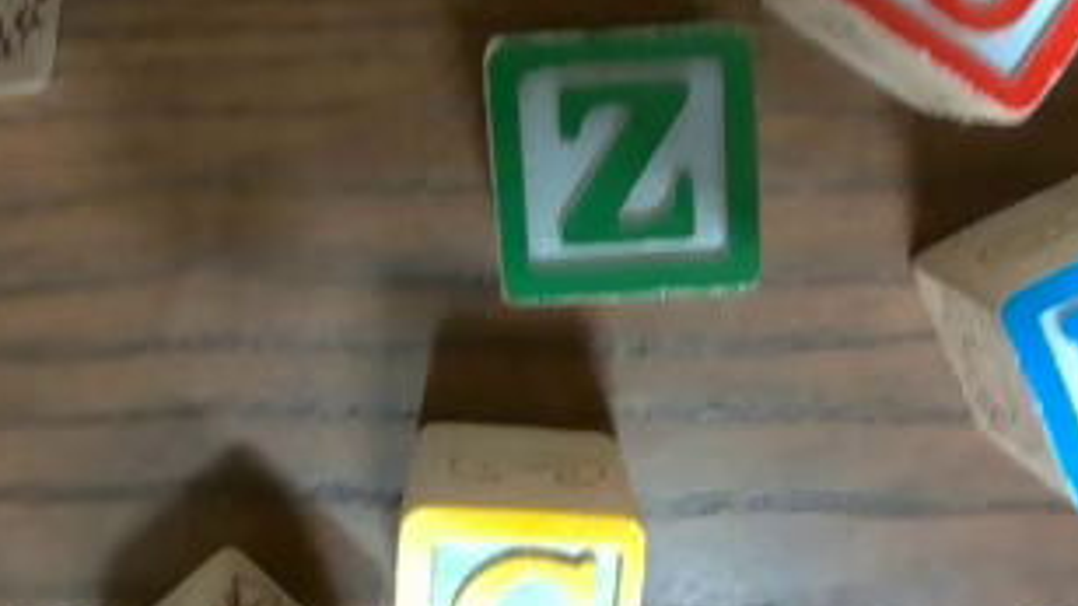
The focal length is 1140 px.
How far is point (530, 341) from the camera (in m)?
0.162
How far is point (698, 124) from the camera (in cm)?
12.6
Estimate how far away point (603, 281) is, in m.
0.129
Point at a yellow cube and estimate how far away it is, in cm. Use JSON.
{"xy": [519, 527], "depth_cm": 13.4}
